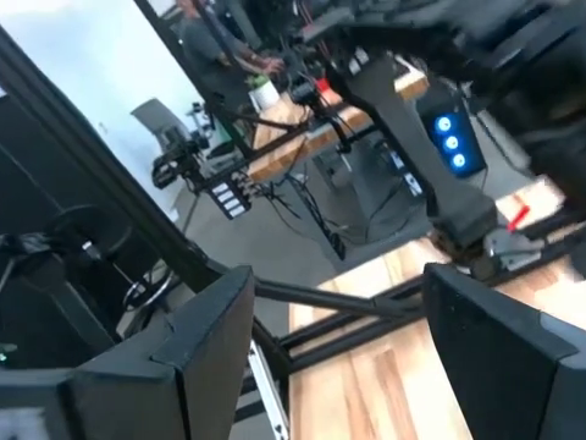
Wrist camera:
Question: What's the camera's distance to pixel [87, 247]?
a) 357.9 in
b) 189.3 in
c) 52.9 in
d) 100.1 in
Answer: d

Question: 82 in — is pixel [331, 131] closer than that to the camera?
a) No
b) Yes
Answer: b

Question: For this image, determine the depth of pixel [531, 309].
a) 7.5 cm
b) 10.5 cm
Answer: a

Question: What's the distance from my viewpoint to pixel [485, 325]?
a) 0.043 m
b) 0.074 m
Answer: b

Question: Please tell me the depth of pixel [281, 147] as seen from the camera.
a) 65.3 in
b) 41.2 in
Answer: a

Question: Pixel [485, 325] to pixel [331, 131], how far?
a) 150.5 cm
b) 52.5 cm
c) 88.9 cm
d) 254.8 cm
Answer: a

